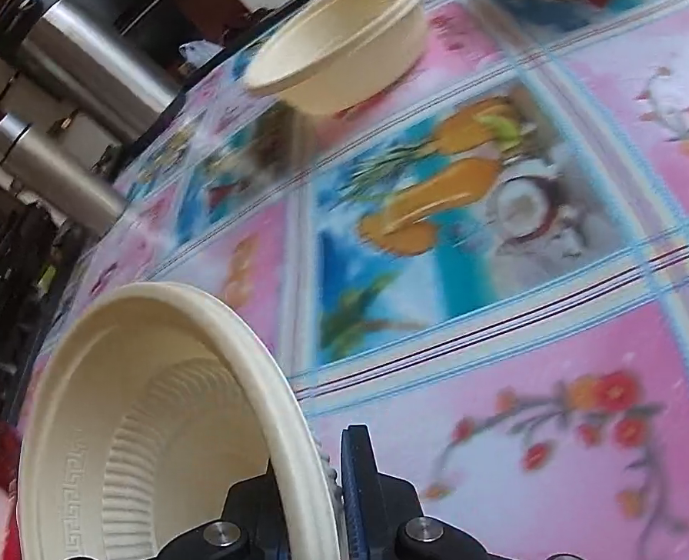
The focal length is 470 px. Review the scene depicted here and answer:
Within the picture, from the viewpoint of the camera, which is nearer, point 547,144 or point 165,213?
point 547,144

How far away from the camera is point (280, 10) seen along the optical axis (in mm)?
617

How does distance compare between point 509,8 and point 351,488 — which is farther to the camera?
point 509,8

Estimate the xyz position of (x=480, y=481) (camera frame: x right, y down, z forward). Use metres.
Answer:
(0.040, 0.056, 0.122)

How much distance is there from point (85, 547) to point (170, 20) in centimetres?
260.7

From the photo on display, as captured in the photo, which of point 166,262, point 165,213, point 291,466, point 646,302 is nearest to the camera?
point 291,466

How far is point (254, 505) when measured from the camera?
0.084m

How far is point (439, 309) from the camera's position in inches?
6.54

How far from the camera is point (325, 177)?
26.0 centimetres

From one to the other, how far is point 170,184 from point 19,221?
1.802 m

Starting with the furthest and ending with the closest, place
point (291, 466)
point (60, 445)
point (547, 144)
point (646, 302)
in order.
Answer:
point (547, 144), point (60, 445), point (646, 302), point (291, 466)

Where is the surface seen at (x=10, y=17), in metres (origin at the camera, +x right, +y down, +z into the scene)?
(-0.436, -0.367, 0.444)

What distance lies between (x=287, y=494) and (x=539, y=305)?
104mm

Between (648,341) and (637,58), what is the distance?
0.471 feet

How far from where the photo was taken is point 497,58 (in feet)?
0.761

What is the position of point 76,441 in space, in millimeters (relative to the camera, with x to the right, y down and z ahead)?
(-97, 58, 145)

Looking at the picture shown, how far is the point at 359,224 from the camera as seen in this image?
0.219m

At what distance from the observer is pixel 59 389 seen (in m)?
0.140

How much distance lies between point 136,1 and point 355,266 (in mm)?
2459

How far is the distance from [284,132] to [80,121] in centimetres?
284.4

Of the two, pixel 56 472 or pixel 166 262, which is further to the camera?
pixel 166 262

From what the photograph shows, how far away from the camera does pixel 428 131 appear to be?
0.747 ft

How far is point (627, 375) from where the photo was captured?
0.114m
